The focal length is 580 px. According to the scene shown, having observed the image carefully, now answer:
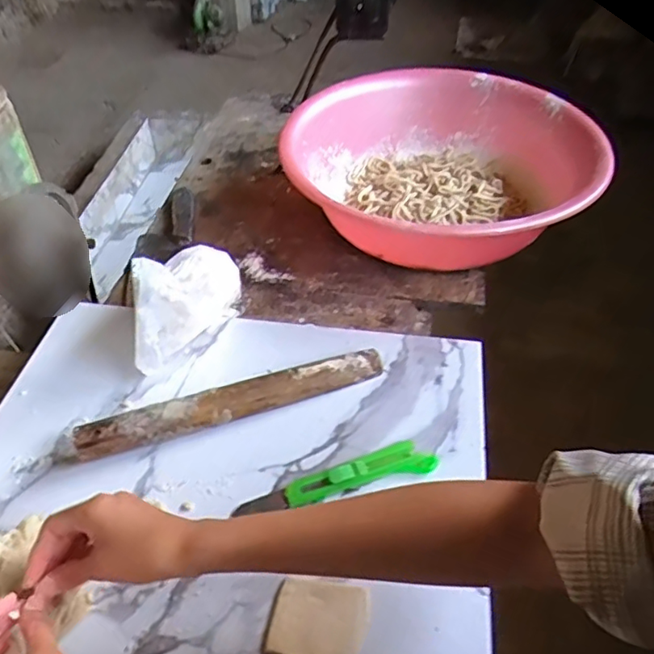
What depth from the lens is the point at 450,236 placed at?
0.626 m

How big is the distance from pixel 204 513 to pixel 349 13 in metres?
0.636

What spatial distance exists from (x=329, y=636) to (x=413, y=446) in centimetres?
18.3

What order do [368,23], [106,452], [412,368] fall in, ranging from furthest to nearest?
[368,23] → [412,368] → [106,452]

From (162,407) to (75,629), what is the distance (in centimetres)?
19.2

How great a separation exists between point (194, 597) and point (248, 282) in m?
0.382

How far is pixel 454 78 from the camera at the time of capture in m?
0.887

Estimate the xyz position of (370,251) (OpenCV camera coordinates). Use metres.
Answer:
(0.055, -0.096, 0.737)

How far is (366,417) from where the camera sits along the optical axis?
1.909 ft

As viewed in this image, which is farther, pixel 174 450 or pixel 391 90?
pixel 391 90

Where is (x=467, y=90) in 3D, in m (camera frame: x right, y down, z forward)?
(0.221, -0.371, 0.911)

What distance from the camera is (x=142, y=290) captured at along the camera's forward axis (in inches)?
22.21

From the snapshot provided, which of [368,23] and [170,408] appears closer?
[170,408]

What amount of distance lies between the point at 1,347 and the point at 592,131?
979 millimetres

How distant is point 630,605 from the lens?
0.287 meters

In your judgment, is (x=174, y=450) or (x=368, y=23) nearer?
(x=174, y=450)

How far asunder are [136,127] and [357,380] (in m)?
2.163

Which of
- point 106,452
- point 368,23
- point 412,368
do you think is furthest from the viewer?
point 368,23

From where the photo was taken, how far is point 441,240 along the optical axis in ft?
2.088

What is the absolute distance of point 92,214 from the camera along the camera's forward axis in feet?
6.841

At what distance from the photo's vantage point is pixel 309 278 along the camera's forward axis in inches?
29.34

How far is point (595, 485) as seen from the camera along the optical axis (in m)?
0.303

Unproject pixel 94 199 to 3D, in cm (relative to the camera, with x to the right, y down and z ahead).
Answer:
(-83.2, -45.9, 208.0)
